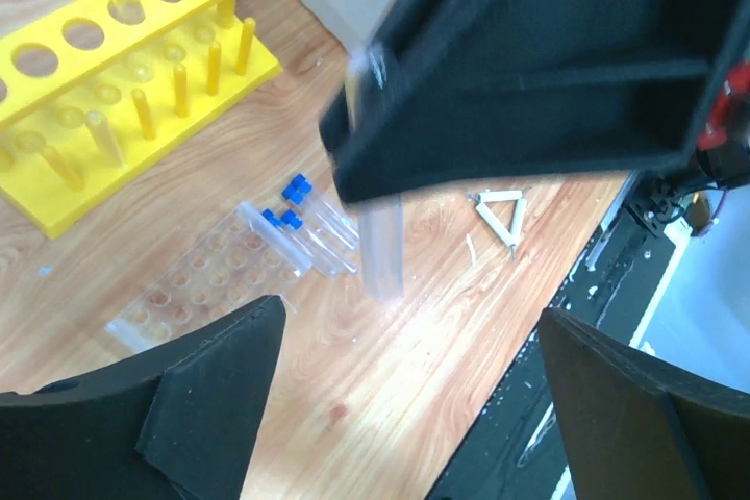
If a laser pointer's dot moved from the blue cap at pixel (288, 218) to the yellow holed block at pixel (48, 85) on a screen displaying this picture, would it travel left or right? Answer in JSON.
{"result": "left"}

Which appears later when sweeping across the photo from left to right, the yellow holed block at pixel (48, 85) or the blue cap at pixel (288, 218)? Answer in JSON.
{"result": "the blue cap"}

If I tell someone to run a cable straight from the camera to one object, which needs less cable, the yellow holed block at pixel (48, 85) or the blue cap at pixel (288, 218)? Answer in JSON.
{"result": "the yellow holed block"}

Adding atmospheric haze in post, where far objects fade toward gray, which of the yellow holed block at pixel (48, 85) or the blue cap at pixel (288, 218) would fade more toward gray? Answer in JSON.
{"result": "the blue cap"}

